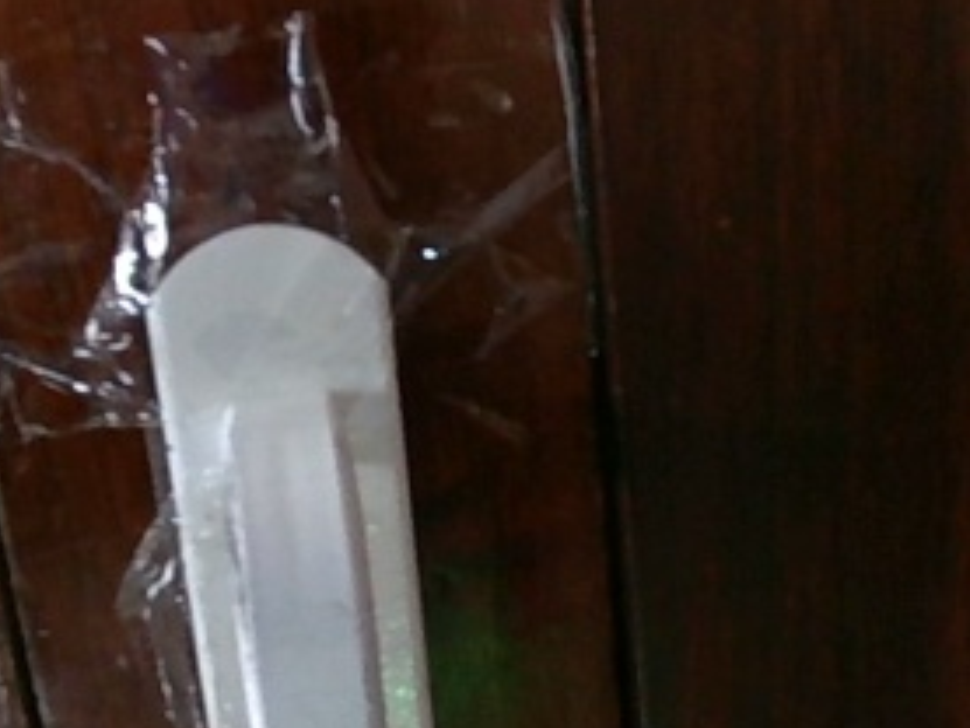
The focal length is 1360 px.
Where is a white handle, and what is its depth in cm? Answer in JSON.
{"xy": [295, 572], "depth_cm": 15.1}
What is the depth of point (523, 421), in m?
0.181
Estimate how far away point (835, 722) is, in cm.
19.7
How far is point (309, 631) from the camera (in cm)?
15.1
